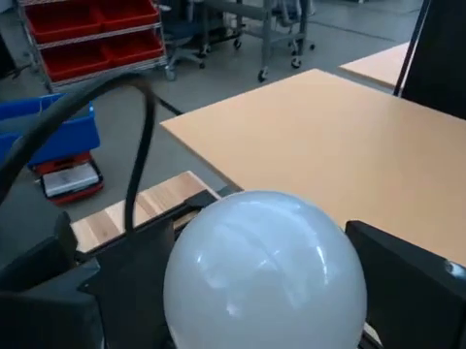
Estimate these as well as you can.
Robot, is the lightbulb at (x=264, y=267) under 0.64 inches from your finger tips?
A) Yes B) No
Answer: B) No
